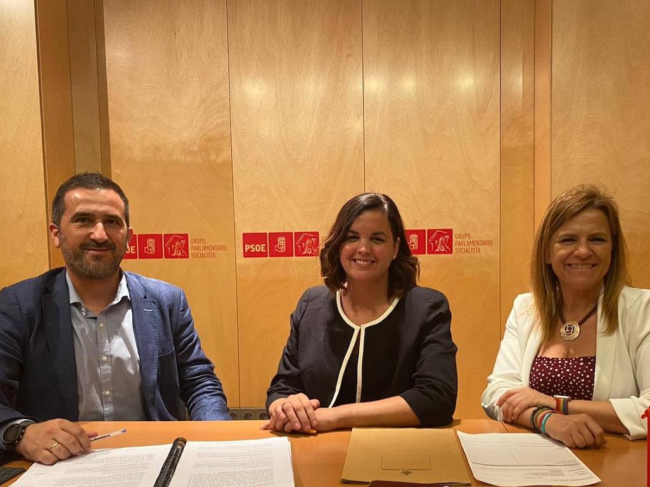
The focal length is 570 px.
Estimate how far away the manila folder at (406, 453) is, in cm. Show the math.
Edges: (342, 469), (469, 471)
Real size: about 32.4 cm
Apparent size = sqrt((469 - 342)^2 + (471 - 469)^2) = 127 px
Depth = focal length * real size / apparent size = 570 * 32.4 / 127 = 145.4 cm
